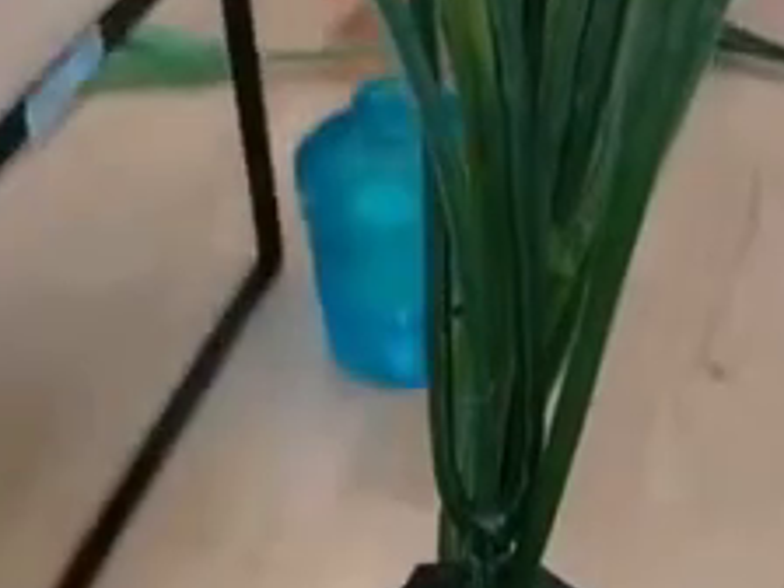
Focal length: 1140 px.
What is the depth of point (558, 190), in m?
0.093
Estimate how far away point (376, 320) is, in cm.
38.2
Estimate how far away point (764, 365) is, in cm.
40.4
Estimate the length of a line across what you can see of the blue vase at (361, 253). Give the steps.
True size: about 9.9 cm
Opposite edges: (356, 93), (365, 380)
Size in pixels = sqrt((365 - 356)^2 + (380 - 93)^2) = 287 px
